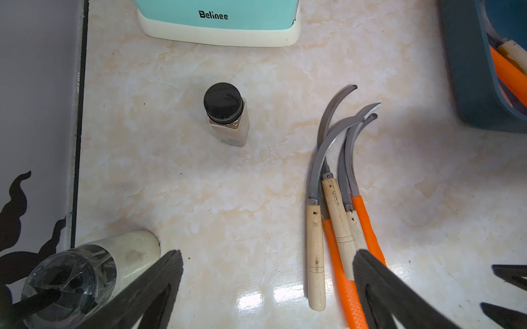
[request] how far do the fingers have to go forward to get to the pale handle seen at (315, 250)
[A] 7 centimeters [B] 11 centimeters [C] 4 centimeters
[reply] [B] 11 centimeters
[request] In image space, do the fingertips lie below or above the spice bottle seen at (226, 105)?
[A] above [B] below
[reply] [B] below
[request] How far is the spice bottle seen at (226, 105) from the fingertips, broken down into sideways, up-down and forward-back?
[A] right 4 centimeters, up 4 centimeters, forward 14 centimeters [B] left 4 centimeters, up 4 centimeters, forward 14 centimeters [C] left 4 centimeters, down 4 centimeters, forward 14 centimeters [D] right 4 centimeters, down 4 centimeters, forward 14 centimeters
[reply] [B] left 4 centimeters, up 4 centimeters, forward 14 centimeters
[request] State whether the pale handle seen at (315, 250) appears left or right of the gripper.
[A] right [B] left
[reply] [A] right
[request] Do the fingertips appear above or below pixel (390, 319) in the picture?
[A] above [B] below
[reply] [A] above
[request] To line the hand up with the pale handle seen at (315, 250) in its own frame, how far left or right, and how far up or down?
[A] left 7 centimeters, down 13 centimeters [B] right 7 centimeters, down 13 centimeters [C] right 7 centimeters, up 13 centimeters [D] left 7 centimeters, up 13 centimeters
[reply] [B] right 7 centimeters, down 13 centimeters
